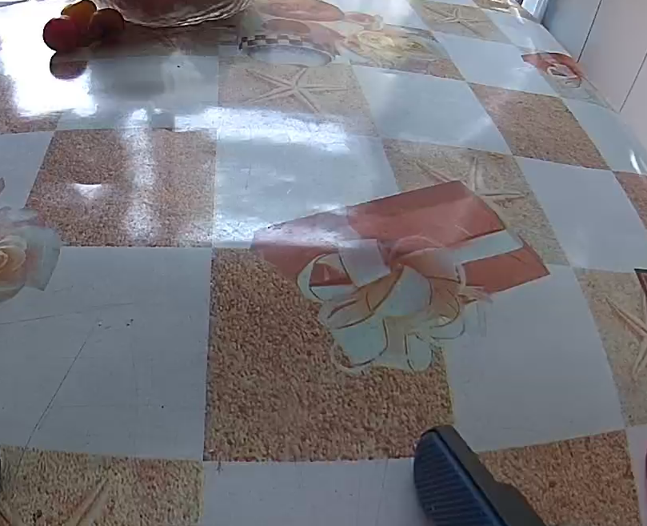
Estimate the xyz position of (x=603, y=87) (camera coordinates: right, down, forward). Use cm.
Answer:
(99.3, -59.2, 141.5)

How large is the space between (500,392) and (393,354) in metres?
0.035

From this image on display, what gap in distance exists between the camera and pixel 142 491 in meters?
0.099

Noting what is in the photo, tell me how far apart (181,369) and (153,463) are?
26mm

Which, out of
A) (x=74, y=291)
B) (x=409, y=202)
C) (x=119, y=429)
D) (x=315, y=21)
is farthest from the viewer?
(x=315, y=21)

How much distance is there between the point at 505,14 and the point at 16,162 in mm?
366

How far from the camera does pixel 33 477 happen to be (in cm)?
9.4

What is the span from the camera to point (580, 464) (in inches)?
4.89

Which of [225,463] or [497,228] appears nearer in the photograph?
[225,463]

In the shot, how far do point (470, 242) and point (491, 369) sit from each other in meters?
0.049

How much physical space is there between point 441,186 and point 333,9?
17.0cm

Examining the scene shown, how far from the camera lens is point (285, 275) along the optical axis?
14.6cm

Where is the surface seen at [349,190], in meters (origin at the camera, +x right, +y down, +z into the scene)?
(0.010, -0.026, 0.175)

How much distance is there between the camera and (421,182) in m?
0.186

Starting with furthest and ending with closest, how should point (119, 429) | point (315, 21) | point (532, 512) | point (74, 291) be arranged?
point (315, 21) → point (74, 291) → point (119, 429) → point (532, 512)

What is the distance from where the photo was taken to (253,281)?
0.142 meters

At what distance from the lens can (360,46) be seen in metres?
0.255

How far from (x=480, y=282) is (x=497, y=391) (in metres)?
0.039

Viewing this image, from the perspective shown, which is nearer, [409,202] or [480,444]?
[480,444]

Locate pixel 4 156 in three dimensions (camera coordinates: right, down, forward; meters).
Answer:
(-0.122, -0.045, 0.160)

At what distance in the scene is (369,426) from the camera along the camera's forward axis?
121 millimetres

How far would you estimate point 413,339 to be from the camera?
0.460 feet
